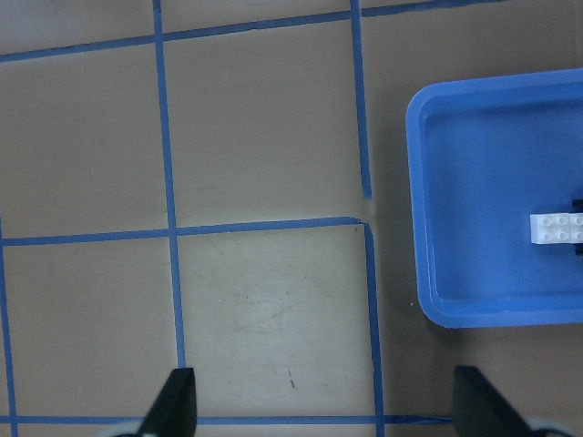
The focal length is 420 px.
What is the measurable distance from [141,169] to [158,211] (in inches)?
2.26

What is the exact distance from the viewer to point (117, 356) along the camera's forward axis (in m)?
0.541

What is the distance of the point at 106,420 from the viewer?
544 mm

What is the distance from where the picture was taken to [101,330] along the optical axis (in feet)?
1.781

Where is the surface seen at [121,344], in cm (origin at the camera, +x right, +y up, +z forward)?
(-22.0, -15.9, 54.0)

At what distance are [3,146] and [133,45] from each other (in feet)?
0.722

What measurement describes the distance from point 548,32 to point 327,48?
9.73 inches

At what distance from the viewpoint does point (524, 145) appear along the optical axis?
47.4cm

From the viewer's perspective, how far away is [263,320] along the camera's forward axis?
0.517 metres

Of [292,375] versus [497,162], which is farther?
[292,375]

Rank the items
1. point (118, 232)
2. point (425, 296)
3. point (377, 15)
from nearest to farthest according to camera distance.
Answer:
point (425, 296), point (377, 15), point (118, 232)

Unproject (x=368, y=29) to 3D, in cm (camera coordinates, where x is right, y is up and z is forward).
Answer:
(8.7, 22.4, 49.5)

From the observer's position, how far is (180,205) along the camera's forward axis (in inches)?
20.74

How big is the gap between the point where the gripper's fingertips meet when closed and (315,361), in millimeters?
367

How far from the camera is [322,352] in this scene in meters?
0.508

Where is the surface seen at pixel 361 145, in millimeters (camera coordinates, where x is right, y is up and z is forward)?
(79, 89, 498)

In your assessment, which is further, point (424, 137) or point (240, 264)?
point (240, 264)

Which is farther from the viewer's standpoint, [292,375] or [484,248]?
[292,375]

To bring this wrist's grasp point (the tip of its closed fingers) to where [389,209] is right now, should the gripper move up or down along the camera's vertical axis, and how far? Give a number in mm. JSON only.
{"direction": "up", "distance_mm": 70}

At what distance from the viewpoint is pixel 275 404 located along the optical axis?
517 millimetres

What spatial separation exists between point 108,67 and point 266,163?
23.8 centimetres

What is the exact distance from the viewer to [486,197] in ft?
1.574

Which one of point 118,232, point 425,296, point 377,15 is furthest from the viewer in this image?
point 118,232

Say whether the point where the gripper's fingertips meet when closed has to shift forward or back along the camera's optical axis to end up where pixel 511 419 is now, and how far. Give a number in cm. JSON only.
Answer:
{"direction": "back", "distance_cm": 4.9}

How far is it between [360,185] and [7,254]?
0.468 metres

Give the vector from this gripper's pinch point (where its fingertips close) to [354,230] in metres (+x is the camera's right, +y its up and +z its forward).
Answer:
(0.060, 0.045, 0.340)

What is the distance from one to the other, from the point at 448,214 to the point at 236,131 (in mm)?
270
